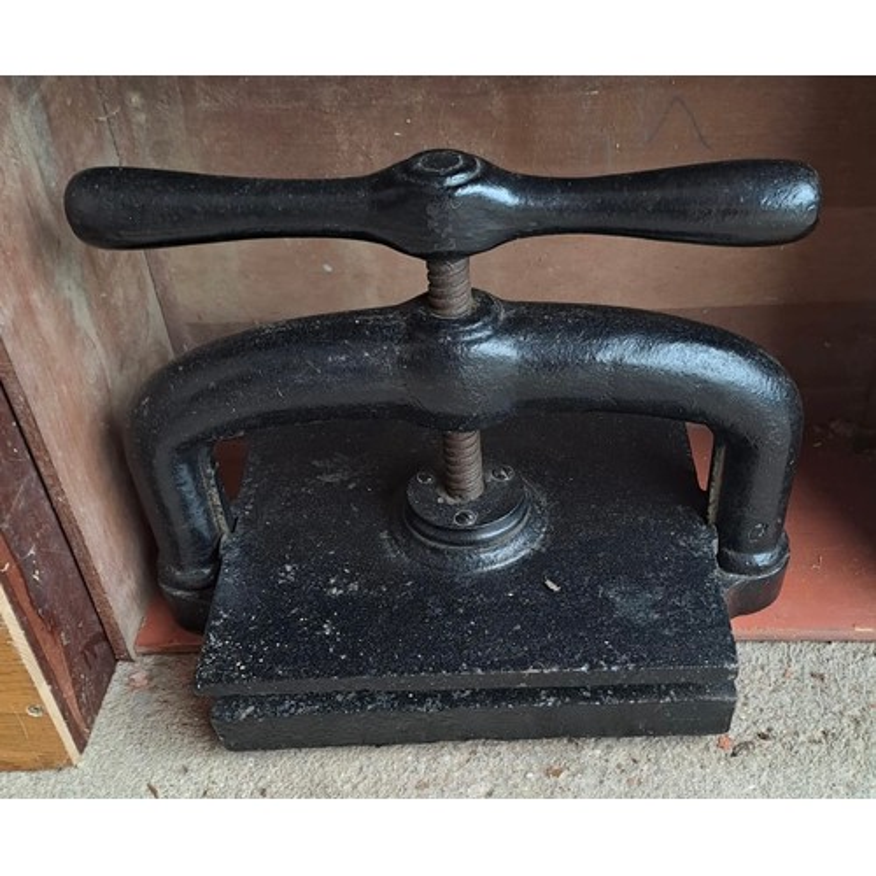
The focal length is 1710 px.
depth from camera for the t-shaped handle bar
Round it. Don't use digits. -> Eighty centimetres
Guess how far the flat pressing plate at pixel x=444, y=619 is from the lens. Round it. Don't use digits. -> Ninety-two centimetres
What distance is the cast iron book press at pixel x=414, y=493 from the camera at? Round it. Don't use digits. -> Ninety-seven centimetres
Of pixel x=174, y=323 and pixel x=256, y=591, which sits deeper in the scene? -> Pixel x=174, y=323
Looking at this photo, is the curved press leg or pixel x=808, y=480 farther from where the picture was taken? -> Pixel x=808, y=480
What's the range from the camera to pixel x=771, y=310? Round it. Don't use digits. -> One hundred seven centimetres
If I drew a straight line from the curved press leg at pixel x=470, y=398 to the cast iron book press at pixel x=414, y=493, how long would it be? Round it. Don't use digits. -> Thirteen centimetres
